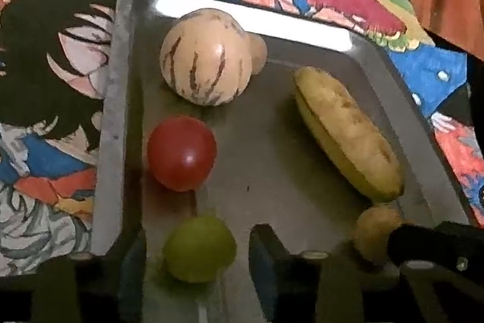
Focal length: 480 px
What's the grasp width for the green grape at (x=198, y=248)? A rough figure will do. Tell me briefly.
I'd estimate 3 centimeters.
Which has more distance from the camera: the red tomato at (x=181, y=153) or the banana at (x=346, y=132)? Tell me briefly.
The banana is farther.
Which is farther from the spot the photo was taken from, the striped melon at (x=207, y=57) or the brown fruit at (x=377, y=231)? Tell me briefly.
The striped melon, I'd say.
I'd like to know which is nearer the camera: the metal tray at (x=259, y=189) or the green grape at (x=198, y=248). Tell me briefly.
Pretty sure it's the green grape.
Estimate the striped melon at (x=207, y=57)'s real width, not how big it looks in the image. A rough figure will do. Tell me briefly.
Approximately 5 centimeters.
How far do you reckon the green grape at (x=198, y=248) is from the brown fruit at (x=377, y=231)? A rough figure will do. Tell me briefly.
Estimated: 8 centimeters.
teleop here, will the red tomato at (x=181, y=153) fit between the pads at 6 centimeters open? Write 1 for yes and 0 for no.
1
